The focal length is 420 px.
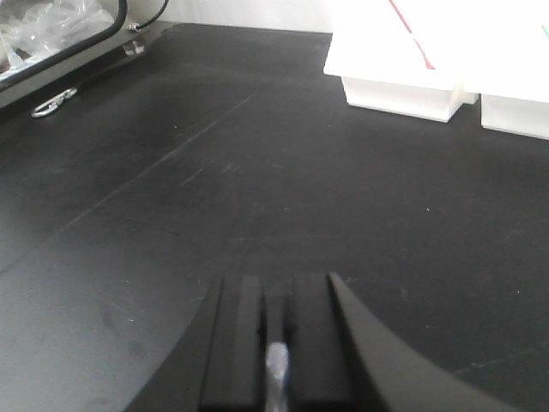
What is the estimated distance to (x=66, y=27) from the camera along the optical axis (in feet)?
2.48

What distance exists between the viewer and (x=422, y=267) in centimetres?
31.8

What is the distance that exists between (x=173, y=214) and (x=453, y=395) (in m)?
0.39

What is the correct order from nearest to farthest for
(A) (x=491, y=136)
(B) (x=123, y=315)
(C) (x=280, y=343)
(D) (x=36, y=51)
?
(C) (x=280, y=343) → (B) (x=123, y=315) → (A) (x=491, y=136) → (D) (x=36, y=51)

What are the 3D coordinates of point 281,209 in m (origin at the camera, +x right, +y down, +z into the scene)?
(0.007, 0.014, 0.401)

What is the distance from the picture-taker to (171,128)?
0.58 m

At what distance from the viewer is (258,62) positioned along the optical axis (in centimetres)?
70.6

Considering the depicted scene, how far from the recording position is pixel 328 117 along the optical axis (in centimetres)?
51.8

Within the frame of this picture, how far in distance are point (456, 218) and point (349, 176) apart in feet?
0.36

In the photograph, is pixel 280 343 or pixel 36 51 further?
pixel 36 51

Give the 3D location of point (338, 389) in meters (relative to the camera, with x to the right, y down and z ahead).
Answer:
(0.011, 0.034, 0.074)

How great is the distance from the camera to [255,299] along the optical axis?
0.320 ft

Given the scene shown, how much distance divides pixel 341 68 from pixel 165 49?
0.50 metres

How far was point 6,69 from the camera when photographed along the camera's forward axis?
0.70 m

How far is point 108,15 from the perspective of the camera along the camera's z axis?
79.5 cm

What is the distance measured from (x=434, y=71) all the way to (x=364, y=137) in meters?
0.10

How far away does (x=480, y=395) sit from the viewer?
6.5cm

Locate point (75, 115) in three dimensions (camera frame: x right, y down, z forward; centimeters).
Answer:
(-31.5, -12.6, 67.4)

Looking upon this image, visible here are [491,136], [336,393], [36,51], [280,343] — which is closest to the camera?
[336,393]

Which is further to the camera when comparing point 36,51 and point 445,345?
point 36,51

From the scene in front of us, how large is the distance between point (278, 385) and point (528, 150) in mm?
400

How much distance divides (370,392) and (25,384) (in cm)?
32.1

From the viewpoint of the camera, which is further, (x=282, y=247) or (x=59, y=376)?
(x=282, y=247)
